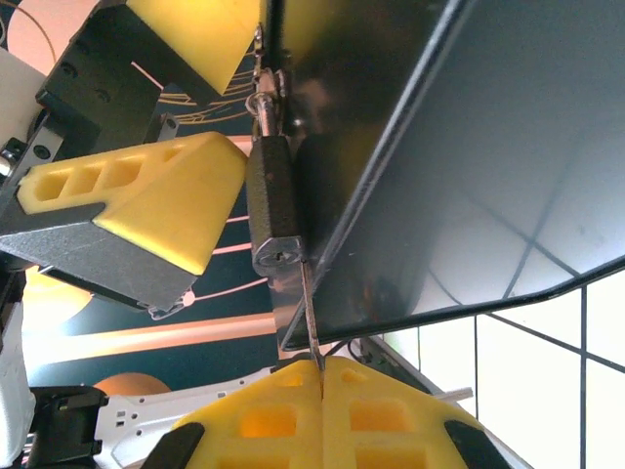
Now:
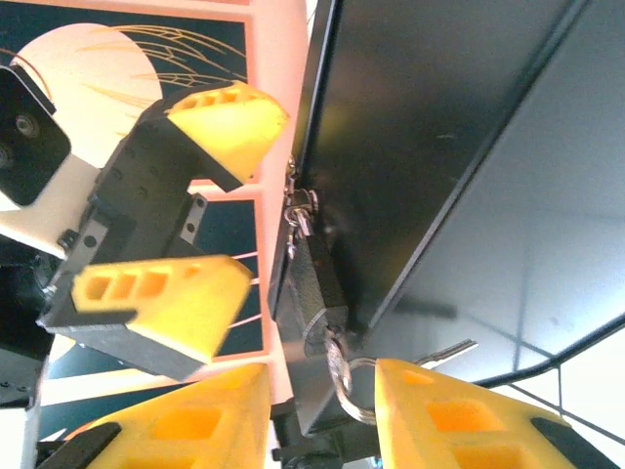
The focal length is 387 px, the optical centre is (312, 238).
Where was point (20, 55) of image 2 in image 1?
[20, 7]
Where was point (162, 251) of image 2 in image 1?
hidden
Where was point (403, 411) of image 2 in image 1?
on the gripper
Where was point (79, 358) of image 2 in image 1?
[94, 316]
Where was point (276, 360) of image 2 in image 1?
hidden
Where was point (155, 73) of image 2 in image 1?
hidden
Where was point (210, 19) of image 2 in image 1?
out of view
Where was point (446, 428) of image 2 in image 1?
on the gripper
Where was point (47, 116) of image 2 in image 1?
out of view
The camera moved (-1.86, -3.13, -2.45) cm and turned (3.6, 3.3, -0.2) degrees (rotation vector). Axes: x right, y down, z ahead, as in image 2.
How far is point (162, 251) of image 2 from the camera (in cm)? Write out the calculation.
In image 1: hidden, so can't triangulate
Depth by eye ≈ 20.7 cm
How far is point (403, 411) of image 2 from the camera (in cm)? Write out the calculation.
In image 1: it moves with the camera, so can't triangulate
Depth by eye ≈ 6.6 cm
